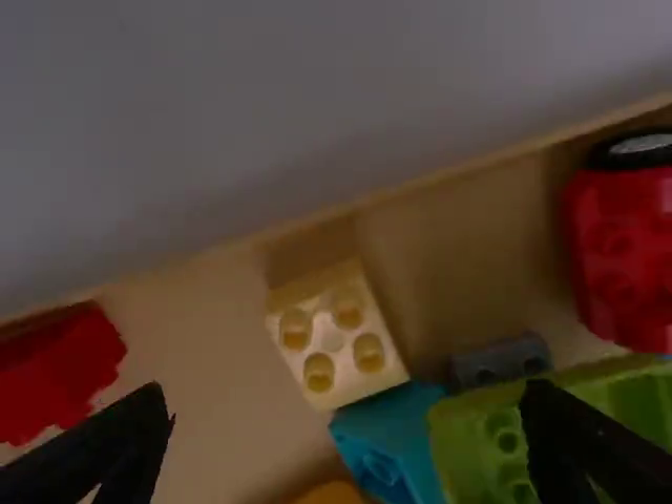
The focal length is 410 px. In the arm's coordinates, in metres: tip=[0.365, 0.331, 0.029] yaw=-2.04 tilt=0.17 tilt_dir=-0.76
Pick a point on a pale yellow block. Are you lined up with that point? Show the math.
Pale yellow block: at (334, 334)
Where the gripper would land: (341, 342)
Gap right in the picture ≈ -0.002 m
Gap up in the picture ≈ 0.002 m
Picture right, in the arm's axes = (cos(yaw), sin(yaw)) = (cos(-2.04), sin(-2.04)) = (-0.452, -0.892)
Picture up, in the arm's axes = (-sin(yaw), cos(yaw)) = (0.892, -0.452)
Move = gap right × picture right + gap up × picture up = -0.002 × (-0.452, -0.892) + 0.002 × (0.892, -0.452) = (0.003, 0.001) m
Target = tip + move = (0.365, 0.331) + (0.003, 0.001) = (0.368, 0.332) m
Distance to move = √(0.003² + 0.001²) = 0.003 m
Lined up (within 0.02 m)? 0.003 < 0.02, so yes
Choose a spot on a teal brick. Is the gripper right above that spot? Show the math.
Teal brick: at (389, 446)
Where the gripper would land: (341, 342)
Gap right in the picture ≈ 0.014 m
Gap up in the picture ≈ -0.032 m
Picture right, in the arm's axes = (cos(yaw), sin(yaw)) = (cos(-2.04), sin(-2.04)) = (-0.452, -0.892)
Picture up, in the arm's axes = (-sin(yaw), cos(yaw)) = (0.892, -0.452)
Move = gap right × picture right + gap up × picture up = 0.014 × (-0.452, -0.892) + (-0.032) × (0.892, -0.452) = (-0.035, 0.002) m
Target = tip + move = (0.365, 0.331) + (-0.035, 0.002) = (0.330, 0.333) m
Distance to move = √((-0.035)² + 0.002²) = 0.035 m
Lined up (within 0.02 m)? 0.035 ≥ 0.02, so no
